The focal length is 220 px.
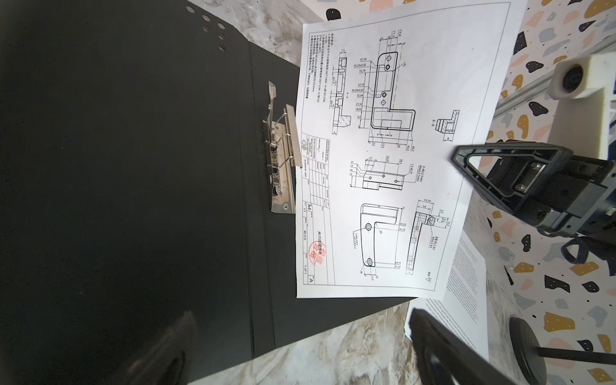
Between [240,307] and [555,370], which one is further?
[555,370]

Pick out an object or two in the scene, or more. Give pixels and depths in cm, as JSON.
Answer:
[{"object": "grey marbled counter", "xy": [350, 350], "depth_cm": 20.7}, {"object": "red stamp", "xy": [317, 252], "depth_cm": 21.7}, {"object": "flat black folder", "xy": [133, 167], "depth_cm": 14.5}]

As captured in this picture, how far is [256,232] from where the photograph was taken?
18.4cm

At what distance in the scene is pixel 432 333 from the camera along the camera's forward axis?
0.077 meters

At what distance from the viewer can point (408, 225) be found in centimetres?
24.2

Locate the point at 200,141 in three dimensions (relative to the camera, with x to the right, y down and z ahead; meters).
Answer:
(-0.086, -0.047, 0.178)

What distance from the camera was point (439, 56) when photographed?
21.0cm

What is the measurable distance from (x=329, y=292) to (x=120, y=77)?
0.238m

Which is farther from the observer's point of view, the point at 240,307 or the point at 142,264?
the point at 240,307

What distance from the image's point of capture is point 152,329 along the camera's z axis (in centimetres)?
12.5

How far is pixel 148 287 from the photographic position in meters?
0.130

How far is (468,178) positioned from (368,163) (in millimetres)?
102

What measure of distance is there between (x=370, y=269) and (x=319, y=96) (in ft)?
0.648

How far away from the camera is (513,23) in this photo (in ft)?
0.632

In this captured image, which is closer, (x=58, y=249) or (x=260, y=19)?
(x=58, y=249)

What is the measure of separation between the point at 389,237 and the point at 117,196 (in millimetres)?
245

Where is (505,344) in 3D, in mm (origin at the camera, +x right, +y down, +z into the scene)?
(385, 252, 410)

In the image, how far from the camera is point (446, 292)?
0.344 metres
